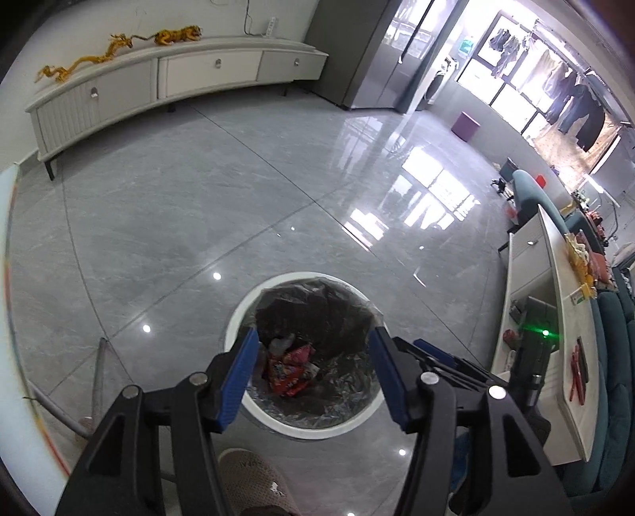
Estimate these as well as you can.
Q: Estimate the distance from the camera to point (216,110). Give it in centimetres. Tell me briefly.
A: 104.3 cm, roughly.
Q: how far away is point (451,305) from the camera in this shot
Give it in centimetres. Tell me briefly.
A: 82.7 cm from the camera.
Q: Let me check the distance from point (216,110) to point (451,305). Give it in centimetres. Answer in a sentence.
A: I'd say 147.4 cm.
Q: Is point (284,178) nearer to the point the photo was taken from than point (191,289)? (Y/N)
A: N
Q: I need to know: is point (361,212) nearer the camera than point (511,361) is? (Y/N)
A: N
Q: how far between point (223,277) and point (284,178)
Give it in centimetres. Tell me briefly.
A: Just about 47.7 cm.
